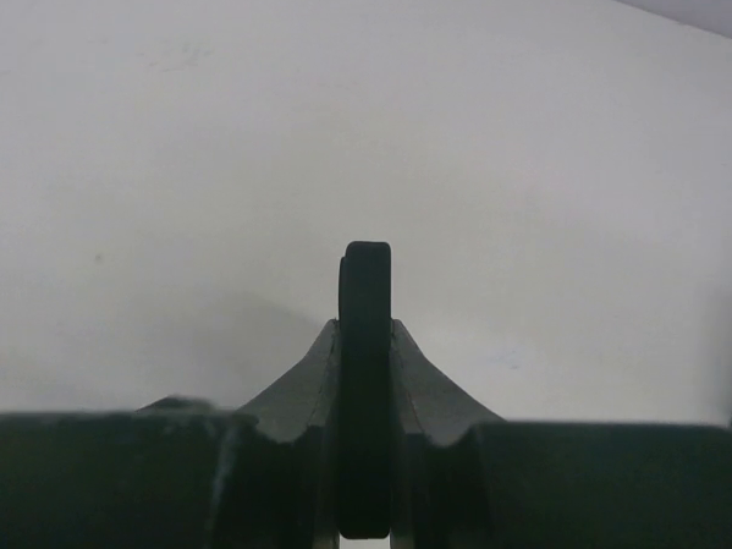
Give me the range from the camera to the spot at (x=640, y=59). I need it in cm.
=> 46.0 centimeters
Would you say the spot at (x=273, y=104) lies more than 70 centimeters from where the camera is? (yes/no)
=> No
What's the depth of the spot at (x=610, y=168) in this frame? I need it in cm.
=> 41.3 centimeters
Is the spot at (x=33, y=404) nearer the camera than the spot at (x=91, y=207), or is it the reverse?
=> The spot at (x=33, y=404)
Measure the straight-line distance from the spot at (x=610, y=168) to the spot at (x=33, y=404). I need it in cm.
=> 48.0 centimeters
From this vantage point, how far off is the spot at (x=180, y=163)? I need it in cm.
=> 38.3 centimeters
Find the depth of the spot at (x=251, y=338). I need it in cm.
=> 34.0 centimeters
